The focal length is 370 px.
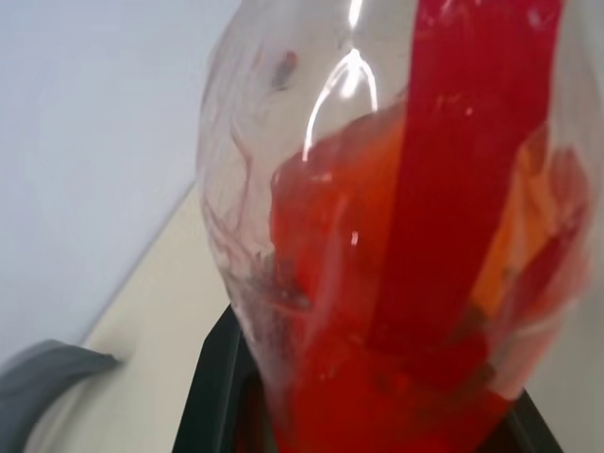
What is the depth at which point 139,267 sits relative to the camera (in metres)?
0.48

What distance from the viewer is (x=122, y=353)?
38.5cm

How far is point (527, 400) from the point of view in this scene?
0.07 metres

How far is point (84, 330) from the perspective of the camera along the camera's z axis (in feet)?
1.50

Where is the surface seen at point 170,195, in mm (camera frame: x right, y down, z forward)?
(-182, -45, 516)

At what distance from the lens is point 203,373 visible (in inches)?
2.47

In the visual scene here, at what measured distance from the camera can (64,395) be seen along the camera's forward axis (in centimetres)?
40.1

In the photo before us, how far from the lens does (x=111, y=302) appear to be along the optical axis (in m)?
0.47

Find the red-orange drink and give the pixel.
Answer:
[377,310]

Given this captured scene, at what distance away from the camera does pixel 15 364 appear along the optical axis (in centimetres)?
32.5

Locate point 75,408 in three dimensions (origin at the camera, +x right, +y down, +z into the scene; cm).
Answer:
(-23.2, 18.5, 37.7)
